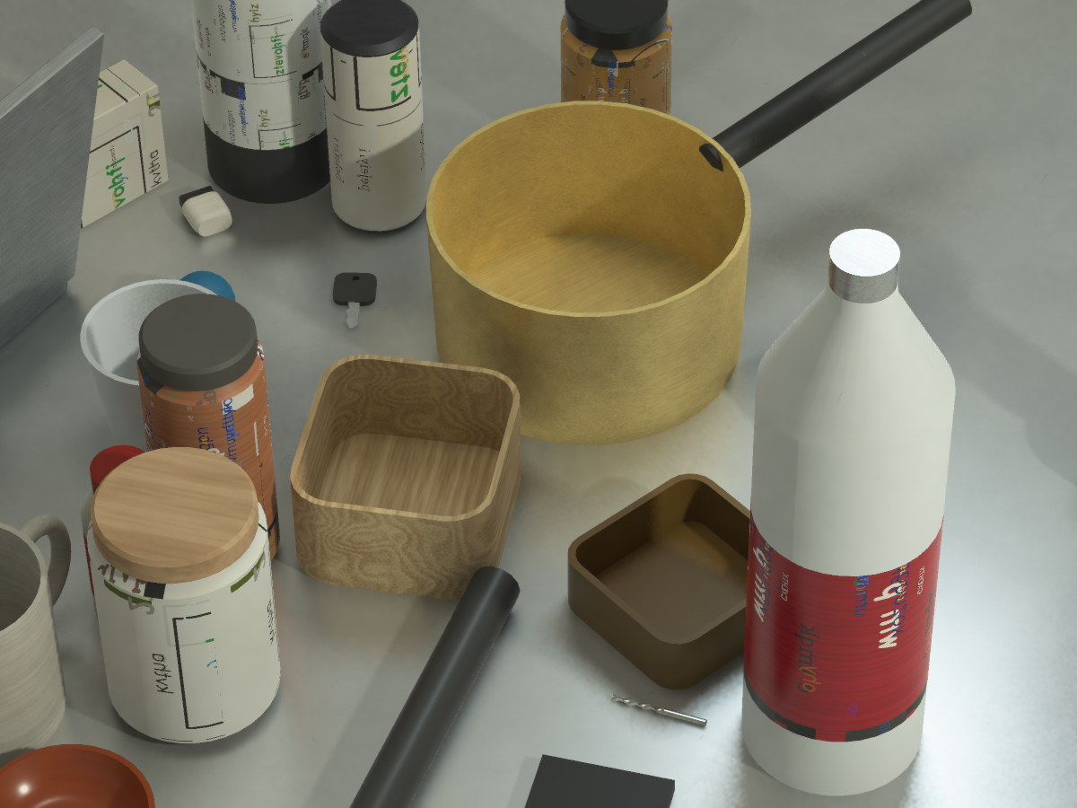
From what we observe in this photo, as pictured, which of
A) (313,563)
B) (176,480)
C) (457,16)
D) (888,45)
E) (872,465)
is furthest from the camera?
(457,16)

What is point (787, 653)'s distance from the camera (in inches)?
66.00

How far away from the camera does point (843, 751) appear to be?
1.71 m

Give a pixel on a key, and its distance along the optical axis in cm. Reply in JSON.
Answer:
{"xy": [354, 293], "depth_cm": 198.6}

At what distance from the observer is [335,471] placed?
6.198 feet

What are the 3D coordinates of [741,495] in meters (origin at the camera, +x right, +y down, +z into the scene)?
(0.105, 0.047, 1.878)

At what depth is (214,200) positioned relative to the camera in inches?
79.76

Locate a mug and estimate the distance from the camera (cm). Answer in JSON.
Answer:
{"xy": [30, 635], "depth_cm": 171.3}

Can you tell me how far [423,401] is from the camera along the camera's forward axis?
6.186 ft

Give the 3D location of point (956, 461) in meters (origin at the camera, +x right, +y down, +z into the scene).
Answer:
(0.218, 0.030, 1.893)

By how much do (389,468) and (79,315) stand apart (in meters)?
0.21

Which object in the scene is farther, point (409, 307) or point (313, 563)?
point (409, 307)

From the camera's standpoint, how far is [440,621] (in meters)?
1.82

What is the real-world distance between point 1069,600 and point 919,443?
0.908 ft

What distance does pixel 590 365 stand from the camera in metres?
1.86

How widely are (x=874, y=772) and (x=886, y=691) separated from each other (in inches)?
2.26

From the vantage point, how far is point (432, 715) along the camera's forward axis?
5.718ft

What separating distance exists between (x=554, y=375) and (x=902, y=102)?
1.133ft

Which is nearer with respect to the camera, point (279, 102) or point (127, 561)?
point (127, 561)
